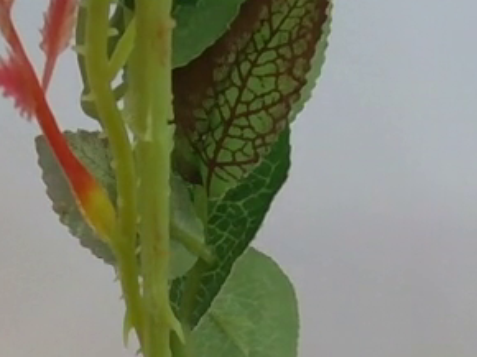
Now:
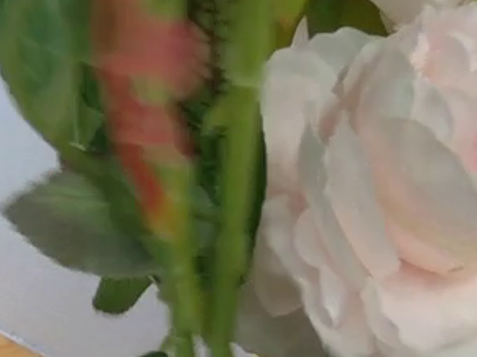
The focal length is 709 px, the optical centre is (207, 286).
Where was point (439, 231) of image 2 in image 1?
out of view
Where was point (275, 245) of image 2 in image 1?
out of view
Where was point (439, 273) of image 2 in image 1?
out of view
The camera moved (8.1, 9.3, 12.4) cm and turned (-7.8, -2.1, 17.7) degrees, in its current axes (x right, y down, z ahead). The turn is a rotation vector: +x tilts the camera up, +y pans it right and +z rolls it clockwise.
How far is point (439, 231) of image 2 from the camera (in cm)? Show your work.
In image 1: out of view, so can't triangulate
Estimated depth: about 9.9 cm
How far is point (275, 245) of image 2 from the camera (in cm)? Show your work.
In image 1: out of view, so can't triangulate
Estimated depth: about 10.8 cm
